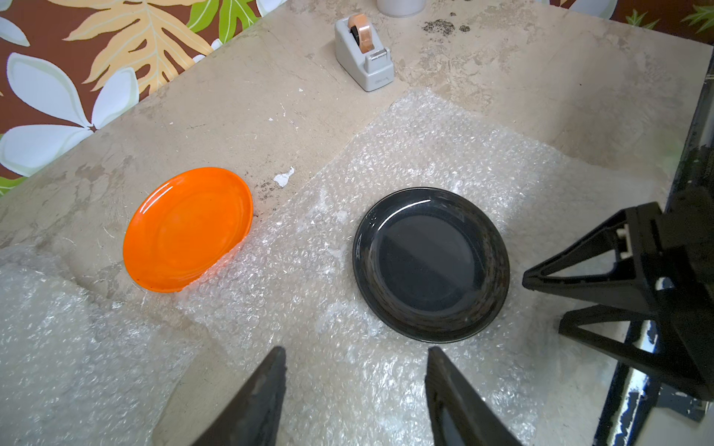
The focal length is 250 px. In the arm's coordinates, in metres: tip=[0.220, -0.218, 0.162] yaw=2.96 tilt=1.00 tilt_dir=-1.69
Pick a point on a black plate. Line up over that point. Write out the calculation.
Black plate: pixel (430, 256)
Where the gripper would land: (371, 368)
Error right in the image ~ 0.066 m
Error up in the image ~ 0.099 m
Image right, in the arm's axes = (cos(yaw), sin(yaw)) = (cos(2.96), sin(2.96)) = (-0.984, 0.181)
Image up, in the arm's axes = (-sin(yaw), cos(yaw)) = (-0.181, -0.984)
Move = error right * image right + error up * image up = 0.066 * (-0.984, 0.181) + 0.099 * (-0.181, -0.984) = (-0.083, -0.085) m
Target = tip + move = (0.220, -0.218) + (-0.083, -0.085) = (0.137, -0.303) m
Distance to move = sqrt((-0.083)**2 + (-0.085)**2) = 0.119 m
Lined up to begin with (within 0.02 m)? 0.119 >= 0.02, so no
